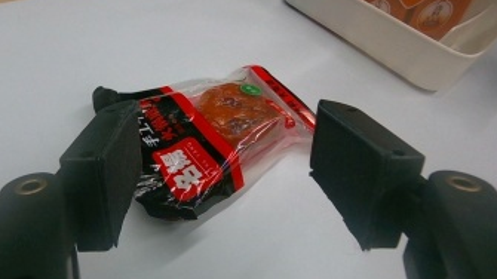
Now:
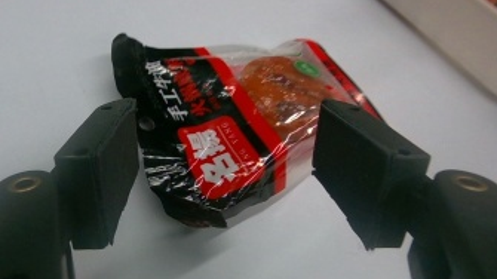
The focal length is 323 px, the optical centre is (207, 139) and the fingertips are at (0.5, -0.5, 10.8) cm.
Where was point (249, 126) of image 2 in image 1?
[208, 142]
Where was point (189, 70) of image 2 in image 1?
[156, 106]
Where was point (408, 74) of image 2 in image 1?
[343, 79]
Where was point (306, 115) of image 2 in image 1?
[251, 125]
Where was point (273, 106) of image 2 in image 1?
[226, 123]
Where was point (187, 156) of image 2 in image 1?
[162, 172]
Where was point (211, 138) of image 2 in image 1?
[180, 156]
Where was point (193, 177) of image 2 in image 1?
[168, 187]
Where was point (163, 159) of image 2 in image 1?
[143, 177]
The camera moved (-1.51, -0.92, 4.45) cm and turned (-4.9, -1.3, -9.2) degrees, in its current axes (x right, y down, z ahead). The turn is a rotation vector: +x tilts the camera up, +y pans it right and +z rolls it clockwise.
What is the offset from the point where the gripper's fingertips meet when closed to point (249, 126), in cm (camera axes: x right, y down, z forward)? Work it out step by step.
Same point in image 1: (208, 142)
Lens distortion: small
Corrected for the turn = (208, 142) rotated by (4.9, 1.3, 9.2) degrees = (217, 115)
Disparity in x = 217 − 249 = -32 px
Pixels from centre = 217 − 207 = 10 px
Depth = (focal length × move right − pixels from centre × move ahead) ÷ disparity = (323 × (-1.51) − 10 × 4.45) ÷ (-32) = (-487.73 − 44.5) ÷ (-32) = -532.23 ÷ (-32) = 16.6 cm
Right of the camera = (x − centre x) × depth ÷ focal length = (249 − 207) × 16.6 ÷ 323 = 2.2 cm
Down from the camera = (y − centre y) × depth ÷ focal length = (126 − 139) × 16.6 ÷ 323 = -0.7 cm
From the fingertips = (right, down, depth) − fingertips = (2.2, -0.7, 16.6) − (0.5, -0.5, 10.8) = (1.7, -0.2, 5.8) cm
Would closing now pinch that exact spot? no
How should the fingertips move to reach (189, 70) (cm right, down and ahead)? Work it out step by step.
Same point in image 1: (156, 106)
Lens distortion: small
Corrected for the turn = (156, 106) rotated by (4.9, 1.3, 9.2) degrees = (171, 71)
Disparity in x = 171 − 189 = -18 px
Pixels from centre = 171 − 207 = -36 px
Depth = (focal length × move right − pixels from centre × move ahead) ÷ disparity = (323 × (-1.51) − (-36) × 4.45) ÷ (-18) = (-487.73 − (-160.2)) ÷ (-18) = -327.53 ÷ (-18) = 18.2 cm
Right of the camera = (x − centre x) × depth ÷ focal length = (189 − 207) × 18.2 ÷ 323 = -1.0 cm
Down from the camera = (y − centre y) × depth ÷ focal length = (70 − 139) × 18.2 ÷ 323 = -3.9 cm
From the fingertips = (right, down, depth) − fingertips = (-1.0, -3.9, 18.2) − (0.5, -0.5, 10.8) = (-1.5, -3.4, 7.4) cm
Would closing now pinch that exact spot? no
